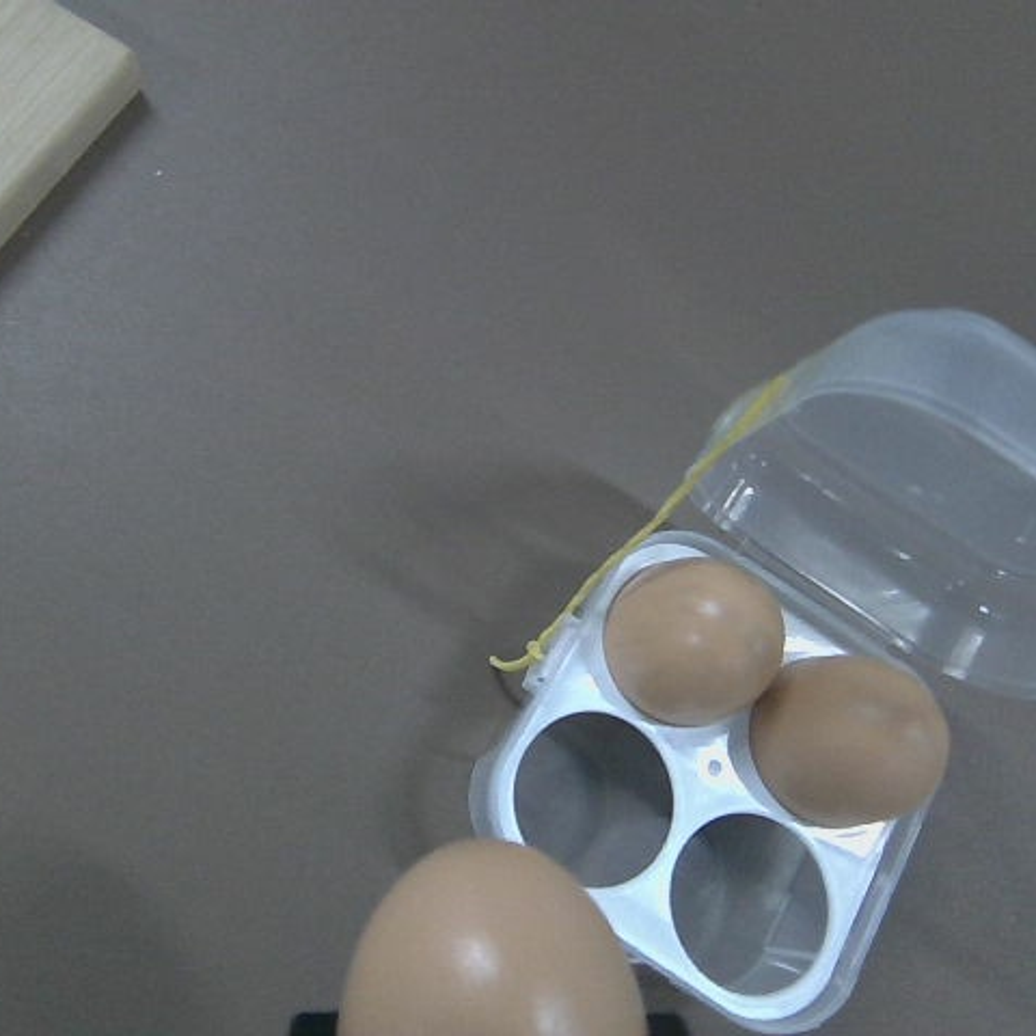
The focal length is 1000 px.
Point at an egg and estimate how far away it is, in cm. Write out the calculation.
Position in the image: (486, 944)
Endpoints: (361, 937), (616, 937)
Size in pixels = 616 − 361 = 255 px
Real size ≈ 3.5 cm
Distance = focal length × real size ÷ size in pixels = 1000 × 3.5 ÷ 255 = 13.7 cm
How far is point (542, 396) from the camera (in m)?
0.312
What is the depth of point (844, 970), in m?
0.245
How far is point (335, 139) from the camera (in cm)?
32.5
